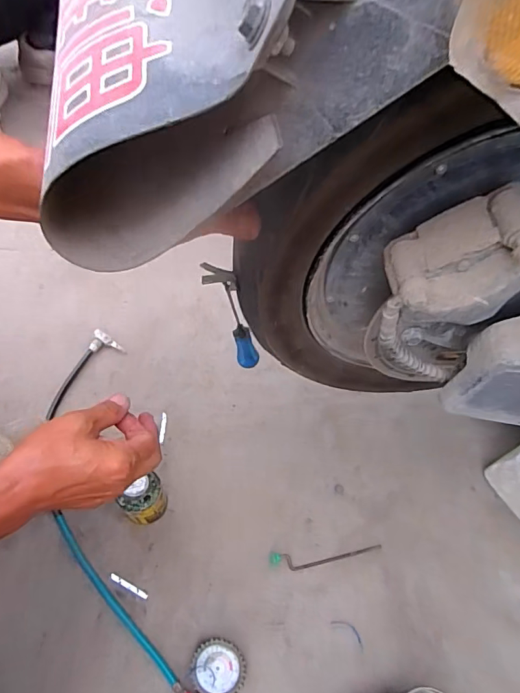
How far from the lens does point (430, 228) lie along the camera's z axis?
31.0 centimetres

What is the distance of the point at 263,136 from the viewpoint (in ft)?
0.723

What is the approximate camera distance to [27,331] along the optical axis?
2.557ft

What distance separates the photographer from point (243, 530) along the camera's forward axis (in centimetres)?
60.0

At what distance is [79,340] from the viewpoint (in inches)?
30.27

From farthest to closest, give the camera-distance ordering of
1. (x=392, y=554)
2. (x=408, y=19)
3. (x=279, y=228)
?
1. (x=392, y=554)
2. (x=279, y=228)
3. (x=408, y=19)

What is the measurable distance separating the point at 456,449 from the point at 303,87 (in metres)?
0.654

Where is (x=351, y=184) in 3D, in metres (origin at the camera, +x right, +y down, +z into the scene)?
(0.054, -0.091, 0.313)

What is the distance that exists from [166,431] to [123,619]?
0.945 feet

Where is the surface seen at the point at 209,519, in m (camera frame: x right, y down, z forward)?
(-0.078, 0.269, 0.606)

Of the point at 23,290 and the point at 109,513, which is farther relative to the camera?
the point at 23,290

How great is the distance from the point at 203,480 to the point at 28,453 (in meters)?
0.352

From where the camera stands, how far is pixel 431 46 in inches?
7.85

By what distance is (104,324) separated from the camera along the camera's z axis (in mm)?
798

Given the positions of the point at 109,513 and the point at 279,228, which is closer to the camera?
the point at 279,228

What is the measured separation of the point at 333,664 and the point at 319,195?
21.84 inches

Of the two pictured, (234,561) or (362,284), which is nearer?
(362,284)

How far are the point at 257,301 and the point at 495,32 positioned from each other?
0.790ft

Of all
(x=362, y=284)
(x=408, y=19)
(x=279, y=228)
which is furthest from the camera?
(x=362, y=284)

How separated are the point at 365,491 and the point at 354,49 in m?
0.589

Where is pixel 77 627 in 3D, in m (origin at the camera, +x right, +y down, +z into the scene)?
(-0.250, 0.389, 0.502)

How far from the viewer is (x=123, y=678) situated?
1.544 feet

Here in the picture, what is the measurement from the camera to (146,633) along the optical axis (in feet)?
1.670
